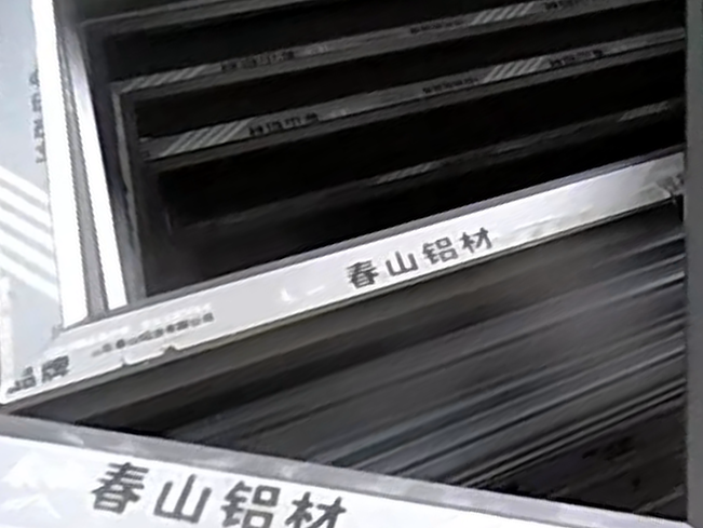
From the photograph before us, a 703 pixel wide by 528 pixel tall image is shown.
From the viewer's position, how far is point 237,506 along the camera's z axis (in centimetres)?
26.1

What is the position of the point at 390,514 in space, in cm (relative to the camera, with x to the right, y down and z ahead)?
(1.4, 7.1, 25.3)

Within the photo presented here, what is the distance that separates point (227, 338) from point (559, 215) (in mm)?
162

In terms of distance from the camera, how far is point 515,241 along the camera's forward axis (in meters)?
0.393

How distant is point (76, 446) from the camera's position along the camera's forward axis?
0.277 m

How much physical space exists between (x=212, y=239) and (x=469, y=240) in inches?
26.14

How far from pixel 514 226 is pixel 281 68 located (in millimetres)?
490

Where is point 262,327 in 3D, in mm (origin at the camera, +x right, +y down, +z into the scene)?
(-35, 26, 388)

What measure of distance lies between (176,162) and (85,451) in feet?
2.108

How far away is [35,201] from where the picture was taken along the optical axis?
1.434 ft

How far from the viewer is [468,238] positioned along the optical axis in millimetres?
400

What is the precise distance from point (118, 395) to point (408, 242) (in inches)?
5.44

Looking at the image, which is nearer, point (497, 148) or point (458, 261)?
point (458, 261)

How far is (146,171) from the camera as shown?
2.889 feet

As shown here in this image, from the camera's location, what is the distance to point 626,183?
40.8cm

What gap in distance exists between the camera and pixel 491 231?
0.400 meters

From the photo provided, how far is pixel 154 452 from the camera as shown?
0.275 metres

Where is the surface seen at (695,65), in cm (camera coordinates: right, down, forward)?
(15.9, -9.1, 35.2)

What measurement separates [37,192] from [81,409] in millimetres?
117
